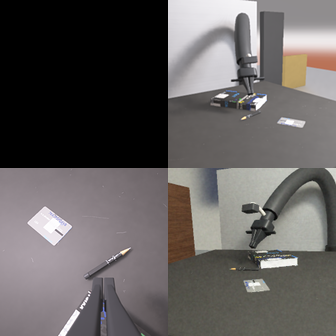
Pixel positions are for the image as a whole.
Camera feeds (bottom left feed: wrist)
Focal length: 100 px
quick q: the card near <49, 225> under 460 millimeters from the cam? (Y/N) Y
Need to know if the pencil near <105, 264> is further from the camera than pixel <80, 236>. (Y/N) N
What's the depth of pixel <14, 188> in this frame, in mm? 282 millimeters
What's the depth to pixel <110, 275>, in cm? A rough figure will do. 18 centimeters
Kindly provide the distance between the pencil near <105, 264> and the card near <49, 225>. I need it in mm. 144 millimeters
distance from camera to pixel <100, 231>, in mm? 205 millimeters
